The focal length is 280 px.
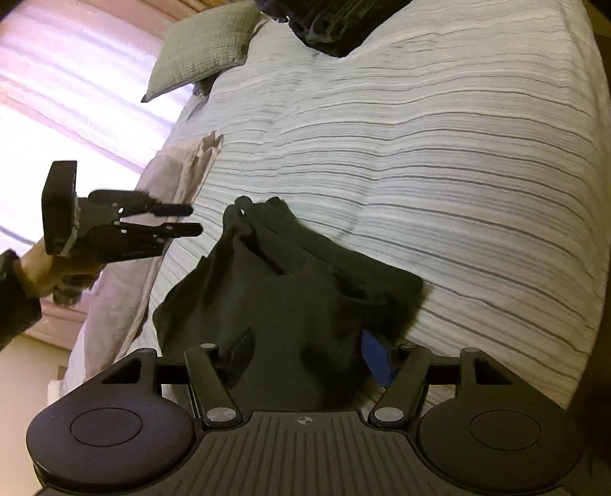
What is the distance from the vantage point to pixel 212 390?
6.5 centimetres

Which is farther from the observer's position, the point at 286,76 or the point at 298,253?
the point at 286,76

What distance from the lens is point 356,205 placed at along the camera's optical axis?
0.249m

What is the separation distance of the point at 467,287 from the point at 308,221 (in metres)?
0.173

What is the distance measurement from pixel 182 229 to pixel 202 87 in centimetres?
85.5

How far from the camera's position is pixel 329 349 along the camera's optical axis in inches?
6.24

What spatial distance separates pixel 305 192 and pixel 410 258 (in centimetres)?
15.6

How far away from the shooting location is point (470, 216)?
0.545ft

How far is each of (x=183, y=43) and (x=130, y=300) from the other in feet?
2.880

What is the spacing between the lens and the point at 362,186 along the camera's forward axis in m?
0.252

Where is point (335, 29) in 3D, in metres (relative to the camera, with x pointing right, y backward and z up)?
(0.061, -0.379, 0.410)

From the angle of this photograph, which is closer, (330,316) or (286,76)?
(330,316)

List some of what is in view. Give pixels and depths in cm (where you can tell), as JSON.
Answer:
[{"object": "pink sheet", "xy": [179, 179], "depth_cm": 55.4}, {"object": "dark green garment", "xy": [298, 289]}, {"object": "grey-green pillow", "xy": [202, 50], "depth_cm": 69.3}, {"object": "striped white bedspread", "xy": [438, 160], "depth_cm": 19.8}]

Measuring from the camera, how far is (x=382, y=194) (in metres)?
0.232

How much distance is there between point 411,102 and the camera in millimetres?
242

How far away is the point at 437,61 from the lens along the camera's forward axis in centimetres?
23.2

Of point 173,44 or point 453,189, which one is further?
point 173,44

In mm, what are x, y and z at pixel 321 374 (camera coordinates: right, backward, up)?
(12, -158, -70)
